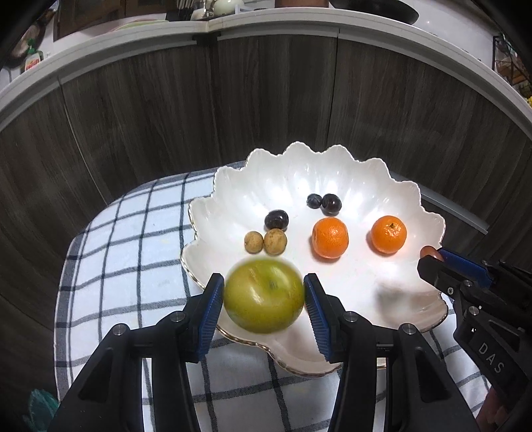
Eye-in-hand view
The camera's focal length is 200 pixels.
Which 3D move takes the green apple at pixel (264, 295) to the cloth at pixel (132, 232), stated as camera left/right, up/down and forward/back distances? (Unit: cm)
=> 19.0 centimetres left, 2.3 centimetres up and 16.2 centimetres forward
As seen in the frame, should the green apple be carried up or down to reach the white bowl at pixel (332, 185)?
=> up
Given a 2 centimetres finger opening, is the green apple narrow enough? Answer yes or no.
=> no
